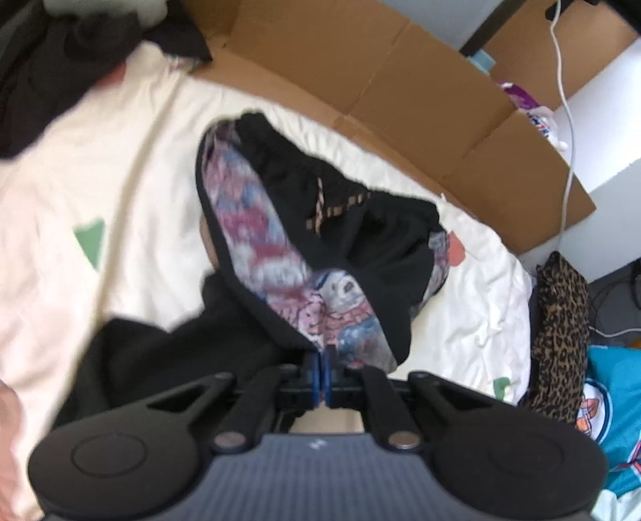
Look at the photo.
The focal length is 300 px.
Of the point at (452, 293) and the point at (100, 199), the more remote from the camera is the point at (452, 293).
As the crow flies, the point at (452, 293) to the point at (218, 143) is 359 mm.
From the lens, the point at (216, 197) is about 251 mm away.
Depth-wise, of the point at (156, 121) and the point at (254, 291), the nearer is the point at (254, 291).
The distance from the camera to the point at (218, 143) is 285 mm.
